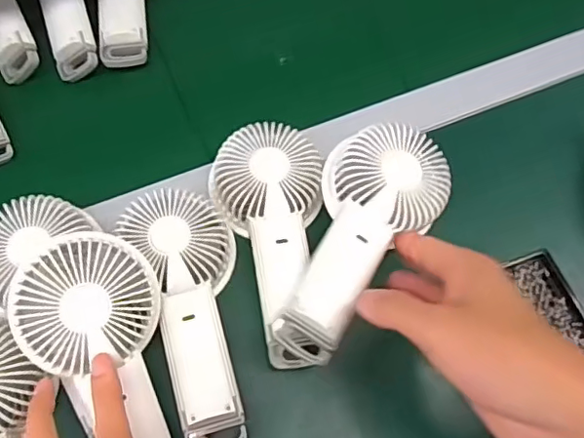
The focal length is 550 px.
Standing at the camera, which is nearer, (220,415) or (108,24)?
(220,415)

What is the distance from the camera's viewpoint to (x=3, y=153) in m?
0.429

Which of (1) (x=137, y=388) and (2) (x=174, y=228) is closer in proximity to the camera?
(1) (x=137, y=388)

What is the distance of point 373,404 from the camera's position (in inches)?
16.04

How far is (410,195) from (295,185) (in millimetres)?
82

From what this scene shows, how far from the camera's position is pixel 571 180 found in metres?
0.494

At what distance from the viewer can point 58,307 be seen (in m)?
0.304

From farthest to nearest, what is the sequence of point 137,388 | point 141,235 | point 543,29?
1. point 543,29
2. point 141,235
3. point 137,388

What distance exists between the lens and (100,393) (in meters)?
0.295

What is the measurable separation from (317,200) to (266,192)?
4.0cm

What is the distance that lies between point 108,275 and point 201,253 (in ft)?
0.242

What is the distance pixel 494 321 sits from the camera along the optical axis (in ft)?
0.872

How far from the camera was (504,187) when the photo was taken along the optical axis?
52.2 centimetres

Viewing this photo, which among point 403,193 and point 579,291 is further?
point 579,291

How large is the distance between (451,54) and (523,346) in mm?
792

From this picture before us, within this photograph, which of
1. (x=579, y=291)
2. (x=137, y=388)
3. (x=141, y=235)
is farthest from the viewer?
(x=579, y=291)

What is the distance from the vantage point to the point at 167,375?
1.176ft

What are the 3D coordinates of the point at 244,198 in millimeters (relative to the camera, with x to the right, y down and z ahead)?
(-35, -15, 400)

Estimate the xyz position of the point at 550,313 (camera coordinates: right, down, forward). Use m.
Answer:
(0.186, 0.068, 0.407)

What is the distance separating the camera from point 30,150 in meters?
0.453

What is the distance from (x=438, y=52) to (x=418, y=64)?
37 millimetres

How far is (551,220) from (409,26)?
0.545 metres

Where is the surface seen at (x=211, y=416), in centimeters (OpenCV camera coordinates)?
(-5.1, 12.4, 34.5)
